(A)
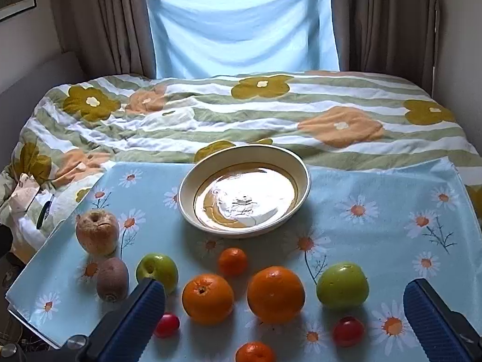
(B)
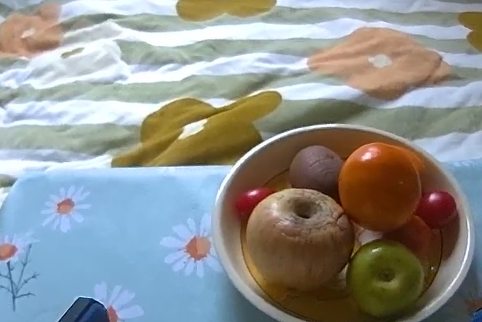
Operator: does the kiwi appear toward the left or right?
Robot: right
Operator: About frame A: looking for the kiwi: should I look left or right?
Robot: left
